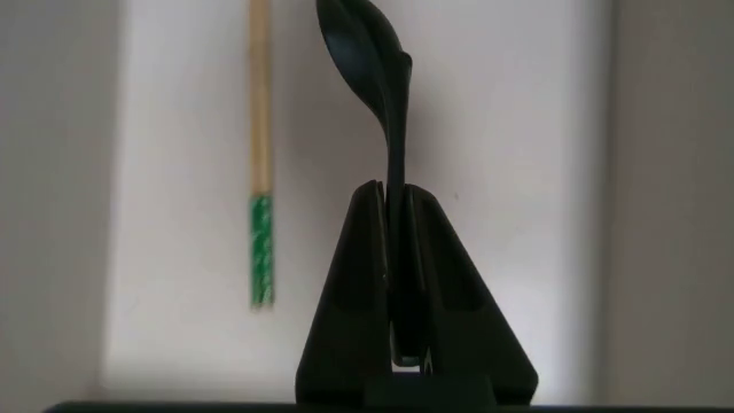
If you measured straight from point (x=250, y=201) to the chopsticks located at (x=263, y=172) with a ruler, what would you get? 2.1 centimetres
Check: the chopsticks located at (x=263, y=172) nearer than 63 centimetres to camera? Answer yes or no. yes
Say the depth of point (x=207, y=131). That's 26.0 centimetres.
